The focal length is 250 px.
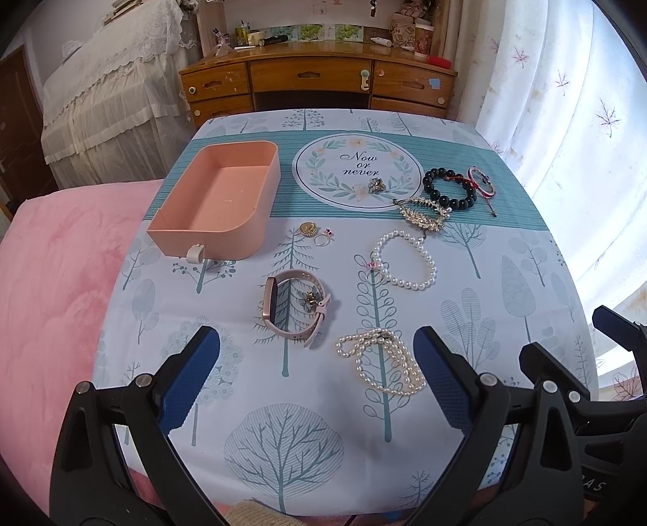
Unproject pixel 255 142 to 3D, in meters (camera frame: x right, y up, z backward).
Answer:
(-0.091, 0.164, -0.330)

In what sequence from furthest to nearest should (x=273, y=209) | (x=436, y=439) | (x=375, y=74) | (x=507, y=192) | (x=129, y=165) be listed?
(x=129, y=165)
(x=375, y=74)
(x=507, y=192)
(x=273, y=209)
(x=436, y=439)

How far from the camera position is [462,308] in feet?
0.758

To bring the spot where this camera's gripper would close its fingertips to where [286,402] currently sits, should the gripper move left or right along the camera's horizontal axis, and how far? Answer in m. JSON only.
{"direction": "left", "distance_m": 0.027}

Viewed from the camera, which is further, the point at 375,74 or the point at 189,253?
the point at 375,74

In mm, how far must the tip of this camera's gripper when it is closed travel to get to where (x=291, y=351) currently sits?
102

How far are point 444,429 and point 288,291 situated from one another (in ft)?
0.685

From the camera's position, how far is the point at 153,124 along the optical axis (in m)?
0.870

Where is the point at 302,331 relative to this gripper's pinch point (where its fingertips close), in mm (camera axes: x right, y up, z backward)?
(-13, -32, -79)

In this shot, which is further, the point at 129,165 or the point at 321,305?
the point at 129,165

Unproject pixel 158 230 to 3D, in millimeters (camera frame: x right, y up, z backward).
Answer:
(-177, 26, -235)

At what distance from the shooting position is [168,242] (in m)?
0.251

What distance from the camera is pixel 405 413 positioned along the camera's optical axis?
17.6 cm

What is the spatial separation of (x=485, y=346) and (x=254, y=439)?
0.241 meters

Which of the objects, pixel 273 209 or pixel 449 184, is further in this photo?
pixel 449 184

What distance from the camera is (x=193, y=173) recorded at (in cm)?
31.8

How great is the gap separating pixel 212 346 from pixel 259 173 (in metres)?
0.305

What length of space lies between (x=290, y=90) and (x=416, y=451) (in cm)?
113.9

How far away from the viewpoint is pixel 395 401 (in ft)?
0.603

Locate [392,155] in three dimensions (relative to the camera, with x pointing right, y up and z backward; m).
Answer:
(0.127, 0.170, -0.388)

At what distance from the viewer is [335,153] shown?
0.386 meters

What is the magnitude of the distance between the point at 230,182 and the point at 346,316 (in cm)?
25.5

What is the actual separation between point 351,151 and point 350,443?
403 millimetres

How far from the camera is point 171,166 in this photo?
1.068 m

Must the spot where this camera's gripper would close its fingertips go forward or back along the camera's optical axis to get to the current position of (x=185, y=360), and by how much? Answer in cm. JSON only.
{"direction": "back", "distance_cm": 5.4}

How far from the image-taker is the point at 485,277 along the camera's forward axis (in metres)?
0.250

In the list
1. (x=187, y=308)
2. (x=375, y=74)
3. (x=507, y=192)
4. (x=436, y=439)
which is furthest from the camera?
(x=375, y=74)
